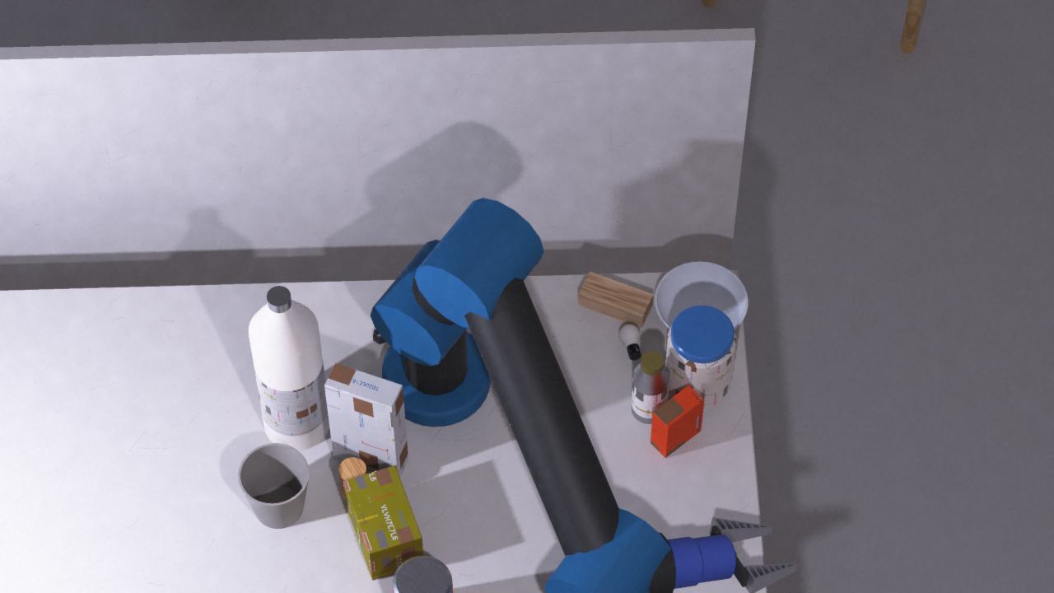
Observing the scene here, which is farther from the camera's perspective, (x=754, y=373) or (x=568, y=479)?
(x=754, y=373)

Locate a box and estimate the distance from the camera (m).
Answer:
(366, 418), 3.430 m

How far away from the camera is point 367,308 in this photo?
3690 mm

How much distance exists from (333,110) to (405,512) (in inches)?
22.13

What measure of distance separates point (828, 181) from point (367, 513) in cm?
165.3

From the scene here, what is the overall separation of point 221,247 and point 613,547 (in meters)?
0.910

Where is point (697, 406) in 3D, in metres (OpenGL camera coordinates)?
(0.222, -0.143, -3.516)

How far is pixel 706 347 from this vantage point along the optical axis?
3500 millimetres

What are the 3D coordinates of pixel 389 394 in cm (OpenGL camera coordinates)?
(-17.2, -12.3, -339.1)

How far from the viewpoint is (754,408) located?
15.029 ft

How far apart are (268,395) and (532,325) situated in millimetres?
397

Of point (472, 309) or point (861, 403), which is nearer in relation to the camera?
point (472, 309)

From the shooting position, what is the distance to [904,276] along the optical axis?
4723 millimetres

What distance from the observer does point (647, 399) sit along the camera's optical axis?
3.537 m

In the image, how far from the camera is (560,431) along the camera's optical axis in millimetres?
3260

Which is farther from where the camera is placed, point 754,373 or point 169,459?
point 754,373

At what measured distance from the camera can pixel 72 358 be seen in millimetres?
3647

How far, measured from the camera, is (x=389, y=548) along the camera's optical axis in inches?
134.34
